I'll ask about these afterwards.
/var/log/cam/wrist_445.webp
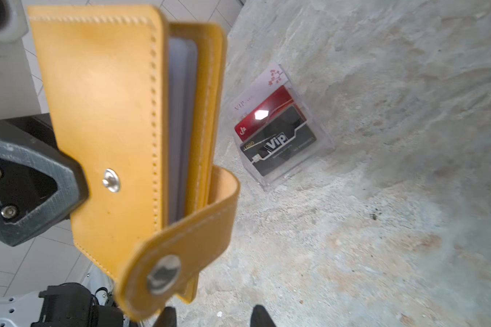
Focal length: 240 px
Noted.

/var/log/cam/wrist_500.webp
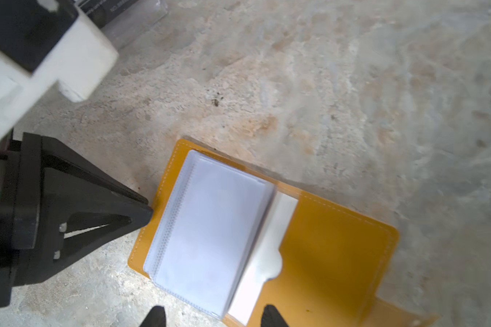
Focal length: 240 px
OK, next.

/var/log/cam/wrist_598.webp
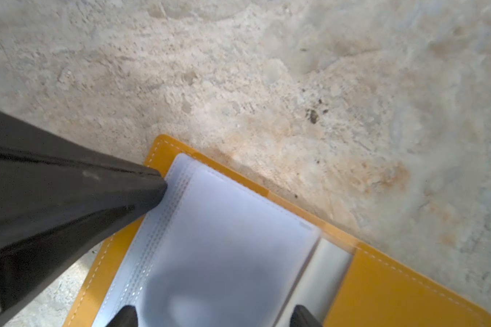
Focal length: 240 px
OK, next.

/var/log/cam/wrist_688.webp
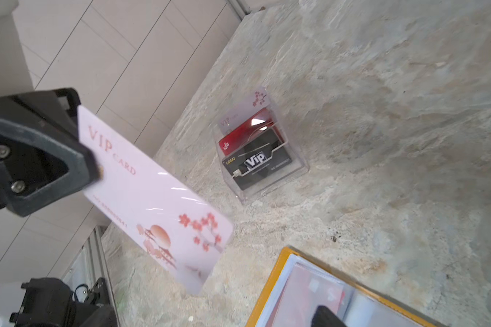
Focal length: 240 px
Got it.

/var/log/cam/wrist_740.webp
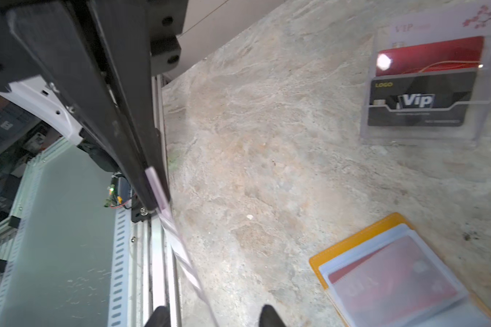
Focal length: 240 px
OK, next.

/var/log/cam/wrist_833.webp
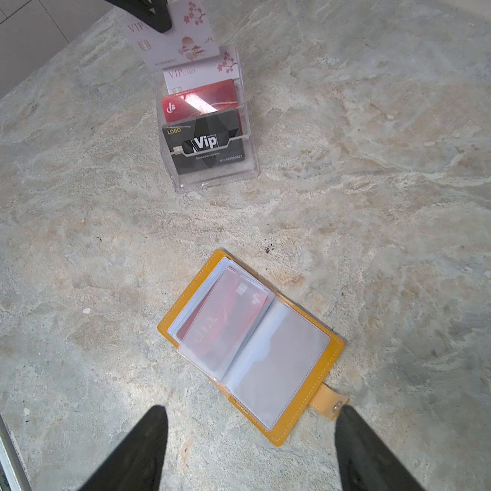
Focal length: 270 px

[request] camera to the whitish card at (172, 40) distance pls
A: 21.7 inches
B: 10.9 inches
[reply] B
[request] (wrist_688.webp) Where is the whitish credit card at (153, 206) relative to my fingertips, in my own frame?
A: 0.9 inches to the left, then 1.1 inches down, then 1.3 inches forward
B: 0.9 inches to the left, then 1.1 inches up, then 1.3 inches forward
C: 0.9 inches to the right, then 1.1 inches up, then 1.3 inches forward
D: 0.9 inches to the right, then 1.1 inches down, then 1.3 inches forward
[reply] B
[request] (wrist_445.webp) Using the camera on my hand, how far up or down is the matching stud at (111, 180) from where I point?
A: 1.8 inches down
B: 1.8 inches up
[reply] B
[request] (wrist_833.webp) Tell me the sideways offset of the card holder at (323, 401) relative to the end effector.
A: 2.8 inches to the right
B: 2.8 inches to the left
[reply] A
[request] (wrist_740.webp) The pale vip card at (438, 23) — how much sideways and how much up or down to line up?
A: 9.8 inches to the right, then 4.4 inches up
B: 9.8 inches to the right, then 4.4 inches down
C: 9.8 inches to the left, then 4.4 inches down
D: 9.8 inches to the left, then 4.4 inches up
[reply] A
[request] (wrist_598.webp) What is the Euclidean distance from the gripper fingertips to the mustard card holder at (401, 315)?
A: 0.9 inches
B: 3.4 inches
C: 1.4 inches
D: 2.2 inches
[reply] B
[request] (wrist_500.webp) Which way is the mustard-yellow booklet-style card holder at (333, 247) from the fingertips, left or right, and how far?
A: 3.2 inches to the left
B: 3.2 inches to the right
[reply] B
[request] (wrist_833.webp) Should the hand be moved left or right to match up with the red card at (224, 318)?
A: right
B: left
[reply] B
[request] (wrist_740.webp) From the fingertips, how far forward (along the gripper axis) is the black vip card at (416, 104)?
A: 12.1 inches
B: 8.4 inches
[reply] B
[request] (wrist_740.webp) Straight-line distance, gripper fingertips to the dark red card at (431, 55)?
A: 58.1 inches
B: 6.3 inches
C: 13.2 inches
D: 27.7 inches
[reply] C
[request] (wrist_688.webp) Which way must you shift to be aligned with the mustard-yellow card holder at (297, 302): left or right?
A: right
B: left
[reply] A
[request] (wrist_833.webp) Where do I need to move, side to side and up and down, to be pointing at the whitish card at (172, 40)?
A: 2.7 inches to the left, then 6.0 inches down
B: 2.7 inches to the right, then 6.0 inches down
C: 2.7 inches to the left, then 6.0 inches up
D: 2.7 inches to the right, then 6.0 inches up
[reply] C
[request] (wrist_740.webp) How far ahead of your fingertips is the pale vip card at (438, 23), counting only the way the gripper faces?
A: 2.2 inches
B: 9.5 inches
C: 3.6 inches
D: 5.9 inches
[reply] B
